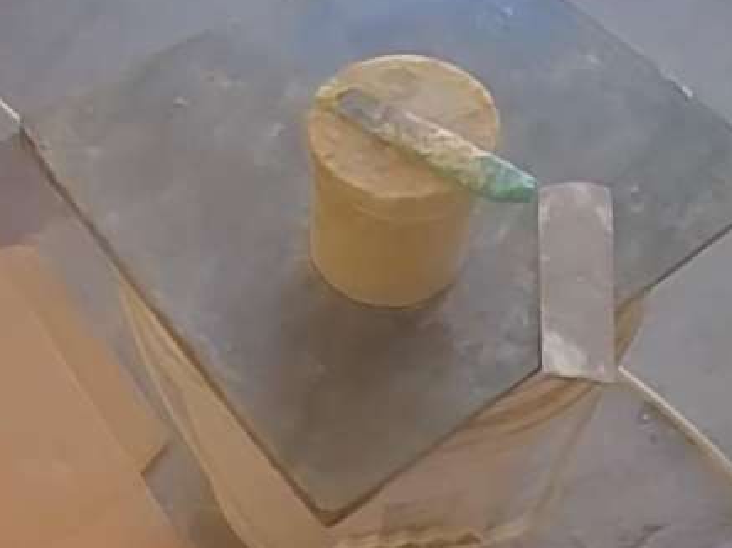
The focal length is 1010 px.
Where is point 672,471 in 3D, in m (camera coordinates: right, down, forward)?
(0.266, 0.172, 0.871)

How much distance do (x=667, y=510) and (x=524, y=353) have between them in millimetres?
434

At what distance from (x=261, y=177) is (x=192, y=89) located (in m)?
0.070

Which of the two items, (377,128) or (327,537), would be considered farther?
(327,537)

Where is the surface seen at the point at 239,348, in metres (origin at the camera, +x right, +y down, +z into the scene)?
(-0.059, 0.035, 0.477)

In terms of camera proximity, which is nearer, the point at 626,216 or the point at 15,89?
the point at 626,216

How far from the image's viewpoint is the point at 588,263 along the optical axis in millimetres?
514

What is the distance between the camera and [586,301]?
0.506 meters

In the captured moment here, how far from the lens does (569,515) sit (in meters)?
0.851

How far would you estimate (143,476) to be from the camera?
847mm

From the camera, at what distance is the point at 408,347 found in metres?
0.489

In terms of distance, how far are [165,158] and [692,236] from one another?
285 mm

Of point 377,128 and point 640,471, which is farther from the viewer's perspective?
point 640,471

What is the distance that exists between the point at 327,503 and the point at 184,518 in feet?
1.391

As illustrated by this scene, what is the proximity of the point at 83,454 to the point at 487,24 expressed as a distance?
0.492 m

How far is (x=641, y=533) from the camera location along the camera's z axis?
84.5 centimetres

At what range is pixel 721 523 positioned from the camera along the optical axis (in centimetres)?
84.5

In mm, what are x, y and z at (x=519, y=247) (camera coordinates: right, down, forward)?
(80, -14, 527)

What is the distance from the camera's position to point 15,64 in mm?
1085

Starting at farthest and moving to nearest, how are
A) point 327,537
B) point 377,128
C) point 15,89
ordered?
point 15,89 → point 327,537 → point 377,128

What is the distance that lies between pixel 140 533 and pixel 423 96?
512 mm

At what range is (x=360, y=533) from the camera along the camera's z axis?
640 mm

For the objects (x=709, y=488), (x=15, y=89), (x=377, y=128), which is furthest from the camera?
(x=15, y=89)
